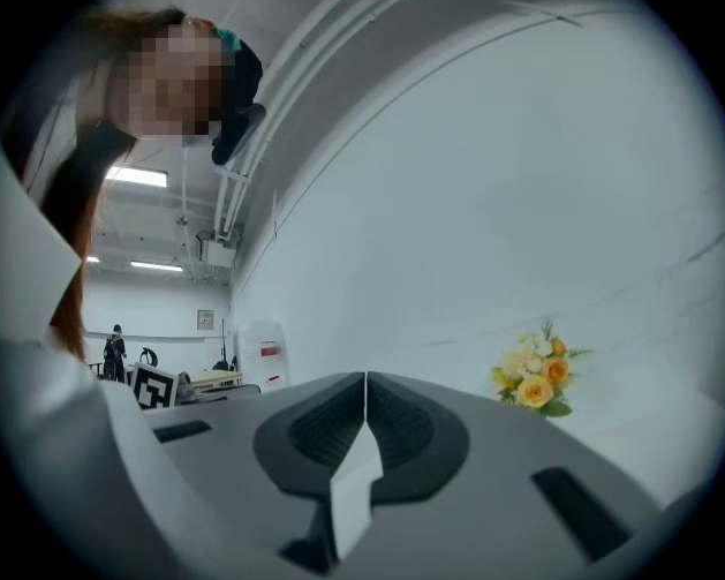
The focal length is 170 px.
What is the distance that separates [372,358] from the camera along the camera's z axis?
569mm

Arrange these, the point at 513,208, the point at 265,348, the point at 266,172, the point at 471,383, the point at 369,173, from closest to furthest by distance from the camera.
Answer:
1. the point at 513,208
2. the point at 471,383
3. the point at 369,173
4. the point at 265,348
5. the point at 266,172

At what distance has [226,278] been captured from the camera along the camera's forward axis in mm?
3502

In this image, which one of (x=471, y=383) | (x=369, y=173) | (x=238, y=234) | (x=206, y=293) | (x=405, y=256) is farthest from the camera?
(x=206, y=293)

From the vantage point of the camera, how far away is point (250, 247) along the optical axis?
6.686ft

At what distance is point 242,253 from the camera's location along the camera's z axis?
8.141 ft

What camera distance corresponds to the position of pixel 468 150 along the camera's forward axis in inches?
13.96

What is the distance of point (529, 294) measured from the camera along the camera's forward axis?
277mm

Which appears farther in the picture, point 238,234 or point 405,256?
point 238,234

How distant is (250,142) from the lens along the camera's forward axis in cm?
95.2

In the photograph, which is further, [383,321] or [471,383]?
[383,321]

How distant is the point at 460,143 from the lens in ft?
1.21

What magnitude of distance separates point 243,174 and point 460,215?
1.73 metres

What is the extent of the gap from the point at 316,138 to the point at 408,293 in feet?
4.29

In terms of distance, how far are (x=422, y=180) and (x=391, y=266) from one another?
28.7 cm

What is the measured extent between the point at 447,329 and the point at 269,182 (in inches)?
92.46

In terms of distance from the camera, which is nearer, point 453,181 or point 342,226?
point 453,181

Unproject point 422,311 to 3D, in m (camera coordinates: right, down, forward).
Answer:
(0.163, 0.060, 0.456)

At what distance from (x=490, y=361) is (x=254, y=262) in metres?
2.21

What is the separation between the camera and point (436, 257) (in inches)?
17.03

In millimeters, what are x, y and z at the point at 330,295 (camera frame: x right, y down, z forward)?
(-140, 25, 745)

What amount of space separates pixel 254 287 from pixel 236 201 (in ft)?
3.06

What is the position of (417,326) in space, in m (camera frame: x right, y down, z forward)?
(0.153, 0.103, 0.463)
